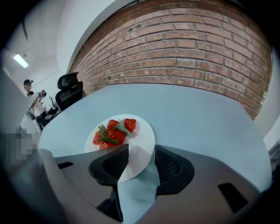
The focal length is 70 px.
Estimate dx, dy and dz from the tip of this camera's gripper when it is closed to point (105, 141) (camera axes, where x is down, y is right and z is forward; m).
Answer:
(0.001, -0.057, 0.004)

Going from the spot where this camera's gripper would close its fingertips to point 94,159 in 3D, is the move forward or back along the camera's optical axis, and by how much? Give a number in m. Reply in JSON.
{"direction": "back", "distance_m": 0.053}

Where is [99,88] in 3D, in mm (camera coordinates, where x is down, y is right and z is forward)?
(-361, -602, 864)

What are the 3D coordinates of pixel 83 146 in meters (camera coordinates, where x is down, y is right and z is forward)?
(0.090, -0.149, 0.131)

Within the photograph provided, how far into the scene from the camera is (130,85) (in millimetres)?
505

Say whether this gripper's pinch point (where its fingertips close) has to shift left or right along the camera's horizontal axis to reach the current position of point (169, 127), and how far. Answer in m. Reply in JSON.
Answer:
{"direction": "right", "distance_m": 0.078}

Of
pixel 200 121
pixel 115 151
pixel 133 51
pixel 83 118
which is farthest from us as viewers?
pixel 133 51

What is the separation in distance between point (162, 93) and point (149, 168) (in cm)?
31.7

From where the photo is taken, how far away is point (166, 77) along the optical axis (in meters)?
0.406

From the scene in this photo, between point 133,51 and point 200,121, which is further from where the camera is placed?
point 133,51

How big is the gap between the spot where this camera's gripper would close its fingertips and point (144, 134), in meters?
0.032

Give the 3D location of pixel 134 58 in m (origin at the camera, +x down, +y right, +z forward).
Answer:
(-0.411, -0.045, 0.424)

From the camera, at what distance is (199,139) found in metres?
0.113

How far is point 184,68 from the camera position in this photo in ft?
1.027

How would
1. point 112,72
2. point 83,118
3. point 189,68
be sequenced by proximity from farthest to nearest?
point 112,72
point 189,68
point 83,118

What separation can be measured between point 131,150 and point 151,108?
152mm

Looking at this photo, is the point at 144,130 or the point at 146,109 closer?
the point at 144,130

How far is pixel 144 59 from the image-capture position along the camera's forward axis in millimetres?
401

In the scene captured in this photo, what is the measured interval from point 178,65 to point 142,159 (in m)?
0.490

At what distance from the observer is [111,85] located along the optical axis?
25.11 inches

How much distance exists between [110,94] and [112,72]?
0.361 metres

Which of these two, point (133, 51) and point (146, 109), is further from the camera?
point (133, 51)

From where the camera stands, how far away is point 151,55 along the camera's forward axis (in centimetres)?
36.2

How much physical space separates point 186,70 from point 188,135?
1.321 feet

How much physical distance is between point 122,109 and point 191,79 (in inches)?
17.53

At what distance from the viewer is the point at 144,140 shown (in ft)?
0.408

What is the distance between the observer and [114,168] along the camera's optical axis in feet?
0.222
